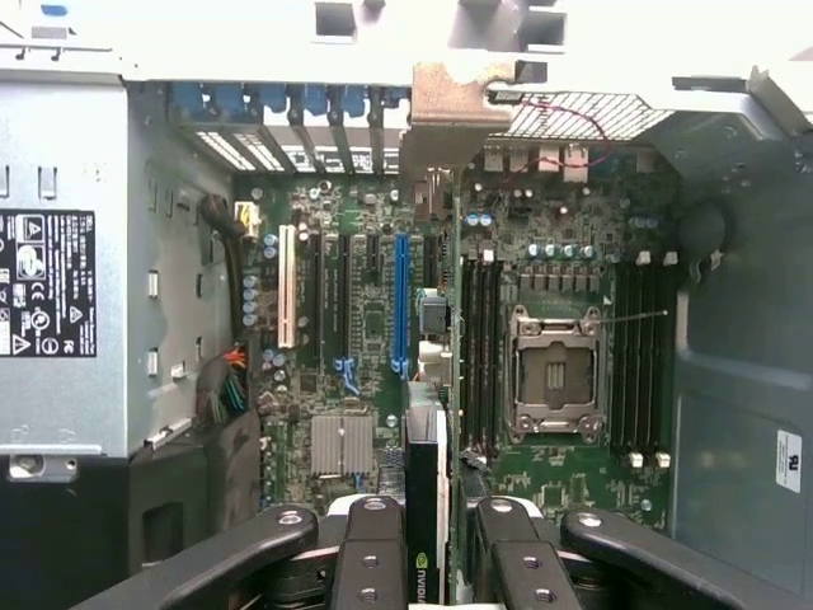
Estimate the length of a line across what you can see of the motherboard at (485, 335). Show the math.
Physical size ≈ 31.6 cm
Endpoints: (246, 331), (672, 339)
Size in the image = √((672 − 246)² + (339 − 331)²) = 426 px
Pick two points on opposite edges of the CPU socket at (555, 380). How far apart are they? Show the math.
Physical size ≈ 8.4 cm
Endpoints: (555, 319), (555, 432)
Size in the image = 432 − 319 = 113 px
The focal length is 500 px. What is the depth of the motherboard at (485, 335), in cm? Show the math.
Depth = focal length × physical size ÷ size in the image = 500 × 31.6 ÷ 426 = 37.1 cm
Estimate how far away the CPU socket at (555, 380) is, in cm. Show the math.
Depth = focal length × physical size ÷ size in the image = 500 × 8.4 ÷ 113 = 37.2 cm
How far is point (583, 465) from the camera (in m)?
0.375
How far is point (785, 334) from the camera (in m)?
0.270
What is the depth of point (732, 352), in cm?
31.5
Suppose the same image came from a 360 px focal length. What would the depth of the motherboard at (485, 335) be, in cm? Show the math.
Depth = focal length × physical size ÷ size in the image = 360 × 31.6 ÷ 426 = 26.7 cm
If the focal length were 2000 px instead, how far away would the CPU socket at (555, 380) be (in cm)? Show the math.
Depth = focal length × physical size ÷ size in the image = 2000 × 8.4 ÷ 113 = 148.7 cm
